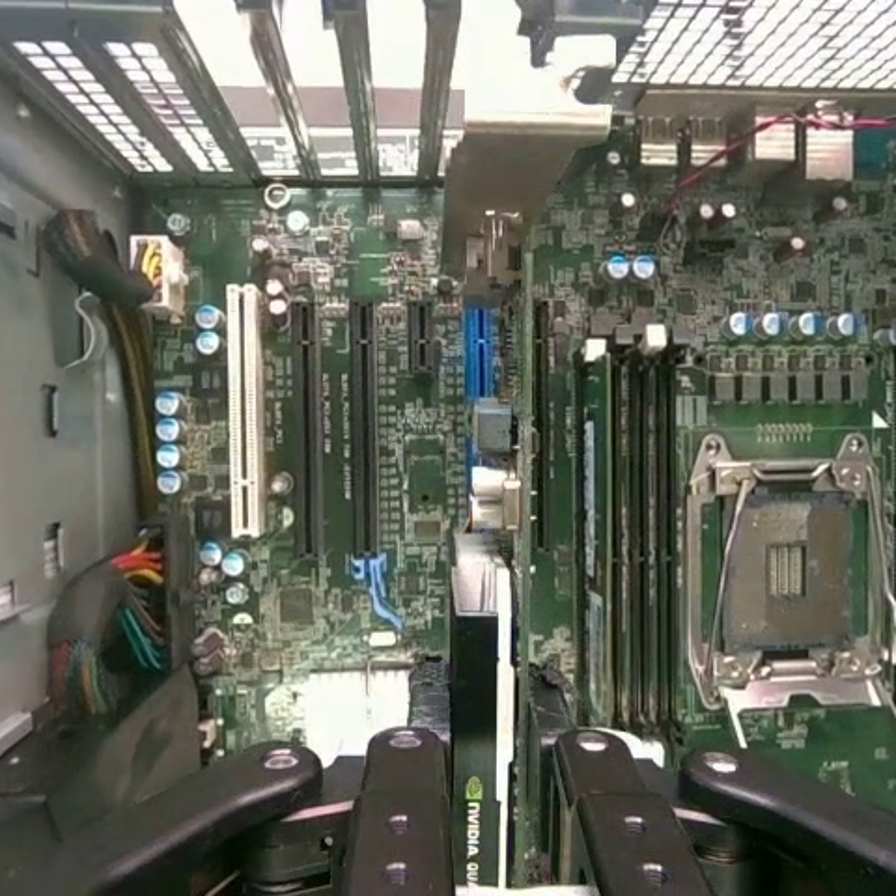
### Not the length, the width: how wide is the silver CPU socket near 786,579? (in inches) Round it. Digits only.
3

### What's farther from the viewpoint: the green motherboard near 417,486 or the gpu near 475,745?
green motherboard

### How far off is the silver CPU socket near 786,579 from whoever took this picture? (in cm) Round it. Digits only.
27

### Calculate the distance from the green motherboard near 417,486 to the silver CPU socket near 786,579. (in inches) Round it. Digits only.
6

